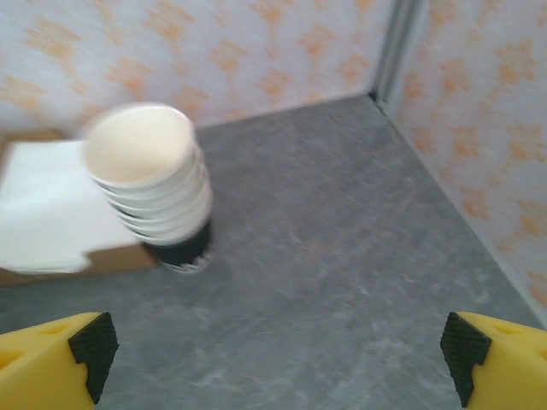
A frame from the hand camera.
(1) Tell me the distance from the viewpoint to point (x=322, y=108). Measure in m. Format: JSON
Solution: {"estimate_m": 0.576}
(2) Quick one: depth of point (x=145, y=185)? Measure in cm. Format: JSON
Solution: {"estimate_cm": 24.1}
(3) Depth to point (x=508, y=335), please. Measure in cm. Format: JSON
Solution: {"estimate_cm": 7.5}
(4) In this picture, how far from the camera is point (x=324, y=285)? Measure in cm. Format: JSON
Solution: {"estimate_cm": 39.2}
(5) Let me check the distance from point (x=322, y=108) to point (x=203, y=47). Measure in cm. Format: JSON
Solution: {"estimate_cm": 21.8}
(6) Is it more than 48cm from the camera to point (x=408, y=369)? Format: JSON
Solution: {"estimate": false}
